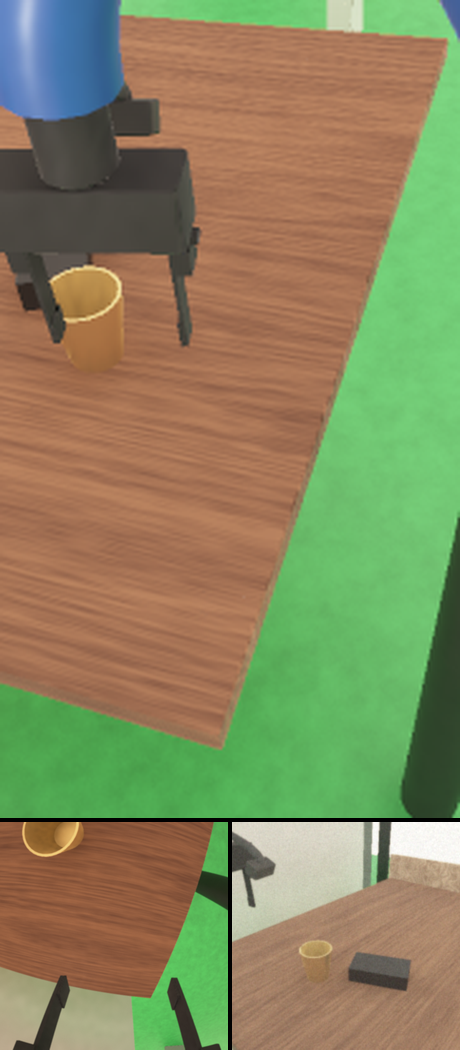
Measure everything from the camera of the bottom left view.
Camera-to-cup at column 51, row 836 range, in inches?
roughly 8.0 in
Camera-to-spot at pixel column 146, row 836 range, in inches?
roughly 8.3 in
Camera-to-spot at pixel column 146, row 1020 range, in inches?
roughly 71.8 in
Camera-to-spot at pixel column 194, row 936 range, in inches?
roughly 49.6 in
Camera-to-spot at pixel column 128, row 962 range, in inches?
roughly 12.6 in
